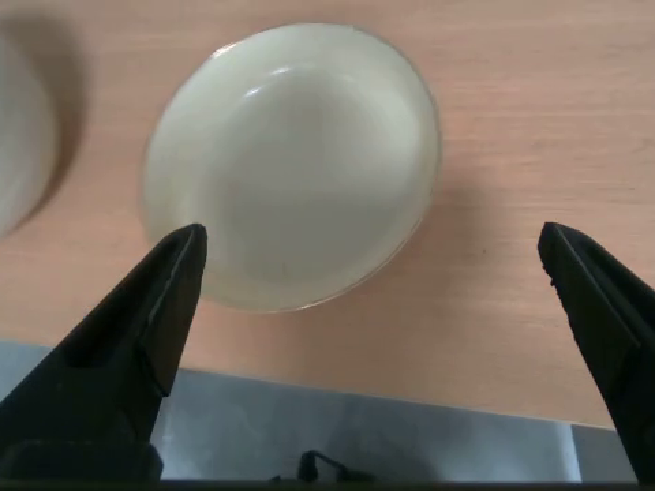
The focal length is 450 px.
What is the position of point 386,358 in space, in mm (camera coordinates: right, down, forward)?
(28, 52, 207)

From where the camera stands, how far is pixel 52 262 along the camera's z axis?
0.277 metres

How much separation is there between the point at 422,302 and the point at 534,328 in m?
0.049

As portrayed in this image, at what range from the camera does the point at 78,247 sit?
0.273 meters

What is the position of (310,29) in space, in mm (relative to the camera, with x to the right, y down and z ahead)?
(-9, -114, 236)

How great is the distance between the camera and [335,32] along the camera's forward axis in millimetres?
233

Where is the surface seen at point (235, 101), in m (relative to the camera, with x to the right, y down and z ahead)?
(-0.051, -0.081, 0.252)

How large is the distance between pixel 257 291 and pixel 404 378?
81 mm

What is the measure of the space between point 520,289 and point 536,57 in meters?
0.117

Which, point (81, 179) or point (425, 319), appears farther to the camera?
point (81, 179)

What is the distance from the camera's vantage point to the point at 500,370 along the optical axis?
0.191 metres

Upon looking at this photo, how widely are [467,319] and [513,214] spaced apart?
0.053 meters

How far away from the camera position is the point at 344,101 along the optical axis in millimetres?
239

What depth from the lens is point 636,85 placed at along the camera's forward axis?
0.201 m

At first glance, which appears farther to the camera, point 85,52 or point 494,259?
point 85,52

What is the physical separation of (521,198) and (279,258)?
0.393ft

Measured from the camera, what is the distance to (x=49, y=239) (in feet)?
0.922

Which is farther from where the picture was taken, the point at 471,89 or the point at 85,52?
the point at 85,52

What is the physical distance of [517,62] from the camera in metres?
0.219

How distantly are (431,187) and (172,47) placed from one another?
0.195 metres

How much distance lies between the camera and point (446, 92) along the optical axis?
22.6 centimetres
